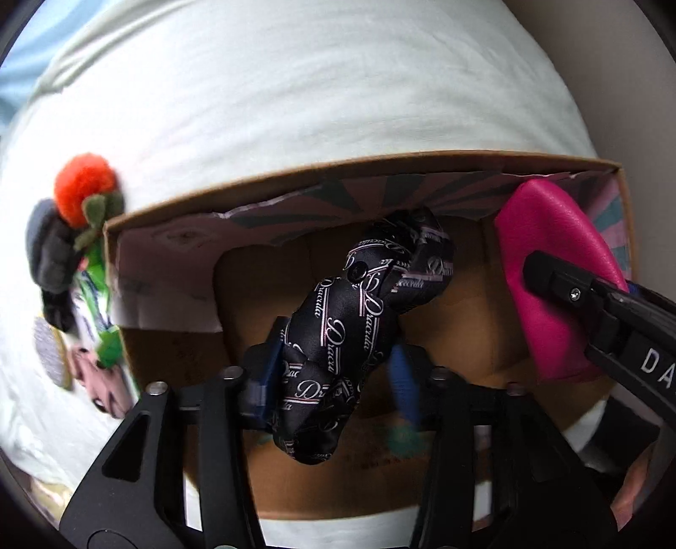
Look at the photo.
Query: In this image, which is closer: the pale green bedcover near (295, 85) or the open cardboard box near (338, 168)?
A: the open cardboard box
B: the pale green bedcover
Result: A
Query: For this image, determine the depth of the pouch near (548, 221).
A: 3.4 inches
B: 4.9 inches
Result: A
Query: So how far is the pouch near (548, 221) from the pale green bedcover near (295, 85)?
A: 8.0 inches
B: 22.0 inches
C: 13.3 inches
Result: A
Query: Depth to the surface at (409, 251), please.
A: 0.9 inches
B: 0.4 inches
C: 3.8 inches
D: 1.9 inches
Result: C
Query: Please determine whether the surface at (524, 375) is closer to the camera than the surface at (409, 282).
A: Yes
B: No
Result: B
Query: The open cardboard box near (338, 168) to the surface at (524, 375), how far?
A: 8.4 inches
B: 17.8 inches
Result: A
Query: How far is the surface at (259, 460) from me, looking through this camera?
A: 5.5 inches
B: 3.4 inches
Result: A
